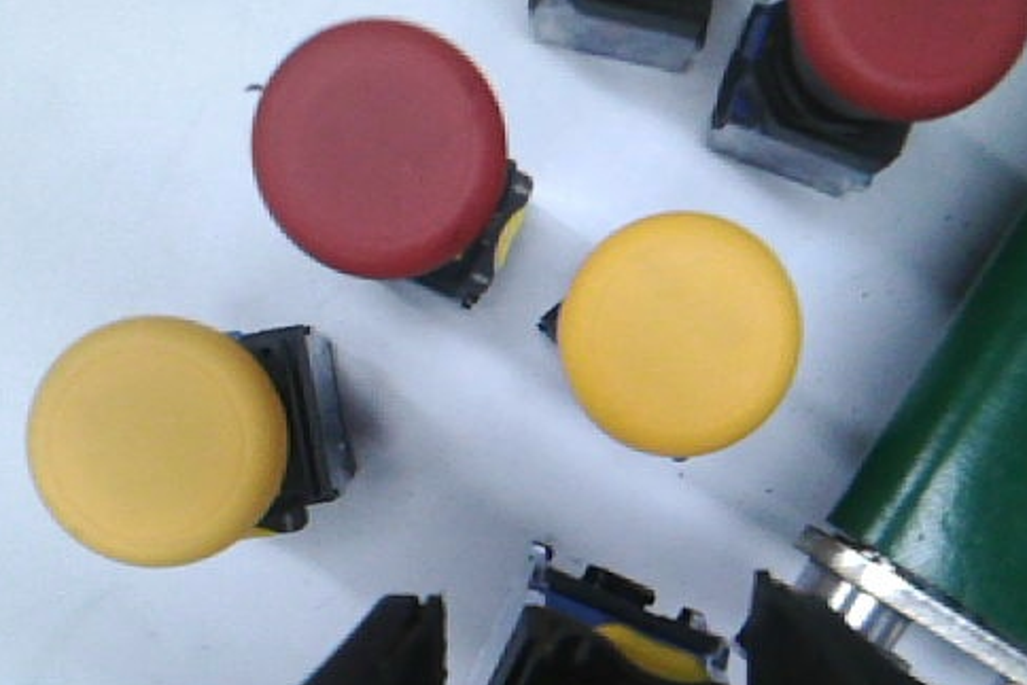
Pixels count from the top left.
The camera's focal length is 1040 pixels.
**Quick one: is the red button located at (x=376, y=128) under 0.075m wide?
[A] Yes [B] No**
[A]

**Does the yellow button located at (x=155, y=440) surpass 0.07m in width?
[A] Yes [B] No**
[B]

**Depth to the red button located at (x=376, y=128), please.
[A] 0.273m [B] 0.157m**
[B]

